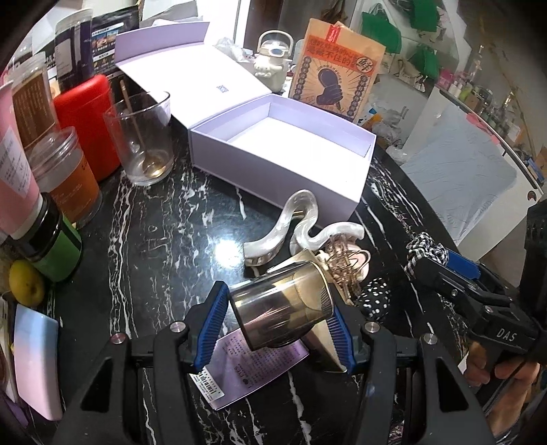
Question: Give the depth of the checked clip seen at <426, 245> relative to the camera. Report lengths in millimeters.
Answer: approximately 137 millimeters

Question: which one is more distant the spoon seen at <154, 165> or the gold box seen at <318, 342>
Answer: the spoon

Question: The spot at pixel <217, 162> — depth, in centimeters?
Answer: approximately 25.1 centimeters

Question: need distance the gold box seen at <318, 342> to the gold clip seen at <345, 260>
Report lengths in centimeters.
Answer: approximately 7.4 centimeters

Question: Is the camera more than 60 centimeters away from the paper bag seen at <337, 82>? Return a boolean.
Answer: false

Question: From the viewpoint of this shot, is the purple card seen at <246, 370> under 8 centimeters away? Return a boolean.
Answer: false

